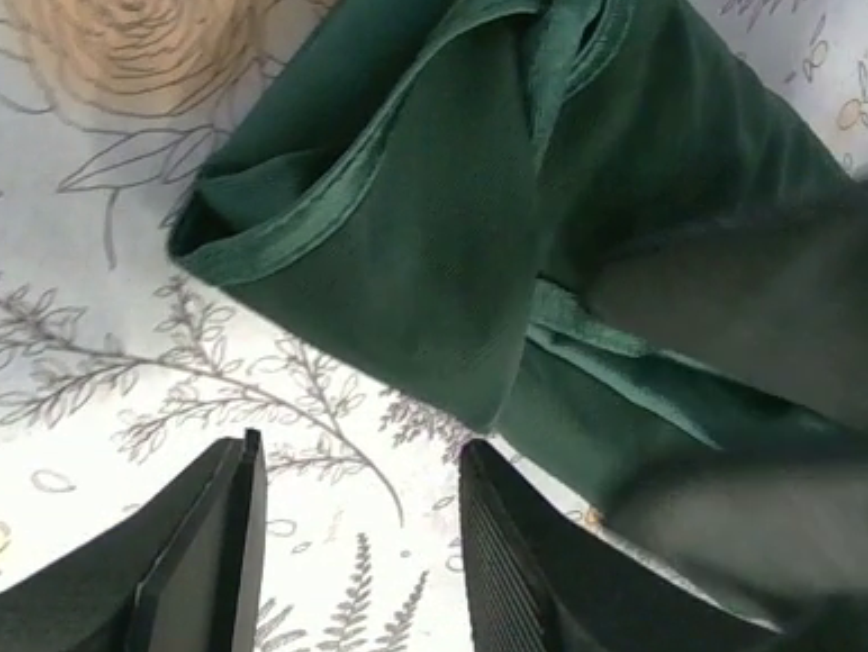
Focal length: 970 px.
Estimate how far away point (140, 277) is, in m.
0.152
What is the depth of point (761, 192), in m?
0.186
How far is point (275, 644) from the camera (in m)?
0.212
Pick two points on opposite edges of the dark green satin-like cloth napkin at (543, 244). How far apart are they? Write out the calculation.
Real size ≈ 8.1 cm
Edge pixels: (447, 410), (685, 2)
Size in the image = √((685 − 447)² + (410 − 2)²) = 472 px
